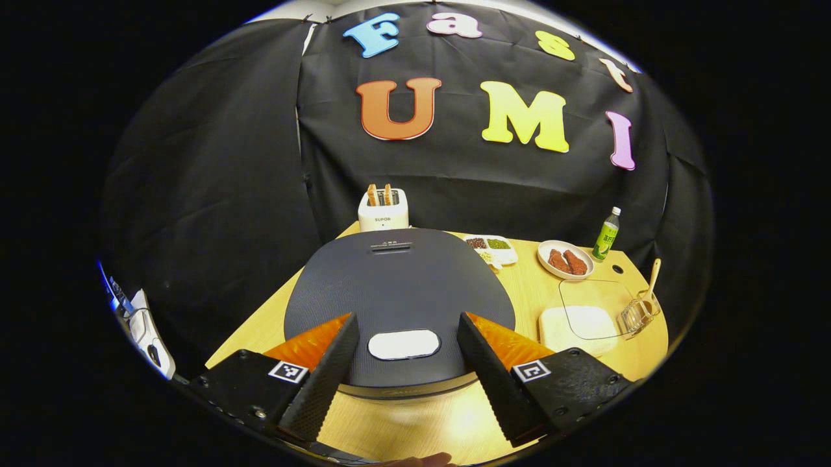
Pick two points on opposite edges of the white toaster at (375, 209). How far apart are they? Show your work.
Actual span ~ 12.7 cm
Opposite edges: (357, 211), (408, 207)
Span in the image = sqrt((408 - 357)**2 + (211 - 207)**2) = 51 px
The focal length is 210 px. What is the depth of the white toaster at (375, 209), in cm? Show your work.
Depth = focal length * actual span / span in the image = 210 * 12.7 / 51 = 52.3 cm
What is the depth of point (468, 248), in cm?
24.6
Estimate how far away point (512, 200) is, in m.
0.737
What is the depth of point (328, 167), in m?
0.807
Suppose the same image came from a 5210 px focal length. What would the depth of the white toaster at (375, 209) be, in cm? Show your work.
Depth = focal length * actual span / span in the image = 5210 * 12.7 / 51 = 1297.4 cm
